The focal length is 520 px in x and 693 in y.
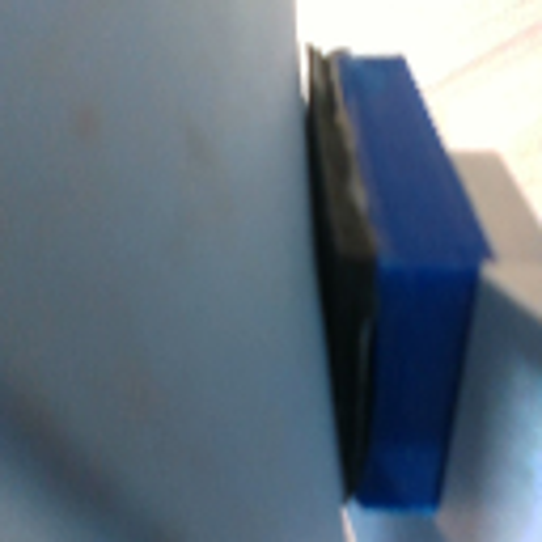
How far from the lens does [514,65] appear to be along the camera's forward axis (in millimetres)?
260

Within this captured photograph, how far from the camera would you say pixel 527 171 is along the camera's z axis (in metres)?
0.28

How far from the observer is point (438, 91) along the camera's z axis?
267 mm

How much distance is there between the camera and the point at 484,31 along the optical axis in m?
0.25

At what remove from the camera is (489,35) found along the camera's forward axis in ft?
0.83

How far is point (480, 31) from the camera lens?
9.95 inches

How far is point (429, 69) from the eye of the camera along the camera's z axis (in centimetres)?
26.2
